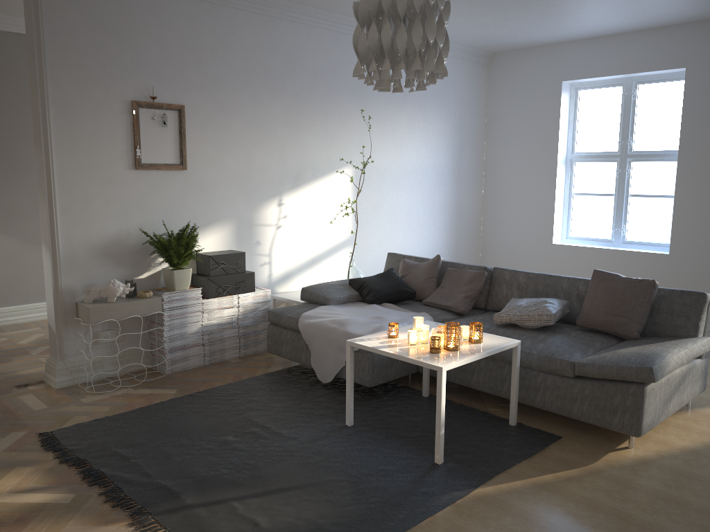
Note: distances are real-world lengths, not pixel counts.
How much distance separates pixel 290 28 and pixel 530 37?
2552mm

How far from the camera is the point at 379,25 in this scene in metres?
2.19

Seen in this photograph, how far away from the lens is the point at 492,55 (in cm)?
697

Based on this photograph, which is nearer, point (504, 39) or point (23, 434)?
point (23, 434)

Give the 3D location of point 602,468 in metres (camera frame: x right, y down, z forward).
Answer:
(1.22, 0.95, 3.02)

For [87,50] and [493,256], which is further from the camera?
[493,256]

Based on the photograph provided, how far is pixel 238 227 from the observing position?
4.97 metres

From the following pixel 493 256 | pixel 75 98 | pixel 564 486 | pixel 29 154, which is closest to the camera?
pixel 564 486

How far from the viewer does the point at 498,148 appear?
278 inches

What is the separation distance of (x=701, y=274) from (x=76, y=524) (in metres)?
5.48

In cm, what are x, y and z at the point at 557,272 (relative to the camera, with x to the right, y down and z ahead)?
(221, -3, 671)

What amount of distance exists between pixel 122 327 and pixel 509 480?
2.88 m

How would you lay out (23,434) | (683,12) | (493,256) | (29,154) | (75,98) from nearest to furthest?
(23,434), (75,98), (683,12), (29,154), (493,256)

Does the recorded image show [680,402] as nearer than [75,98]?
Yes

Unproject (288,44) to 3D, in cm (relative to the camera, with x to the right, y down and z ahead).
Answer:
(-55, -192, 509)

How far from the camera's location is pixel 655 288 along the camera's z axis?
3.73 meters

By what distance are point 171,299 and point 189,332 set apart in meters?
0.30

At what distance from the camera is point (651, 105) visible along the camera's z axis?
6077mm

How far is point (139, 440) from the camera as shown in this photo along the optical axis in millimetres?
3282

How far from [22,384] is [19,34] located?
3.36m

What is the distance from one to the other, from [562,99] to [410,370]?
388 cm

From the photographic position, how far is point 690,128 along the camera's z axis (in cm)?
562

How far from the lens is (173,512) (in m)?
2.60
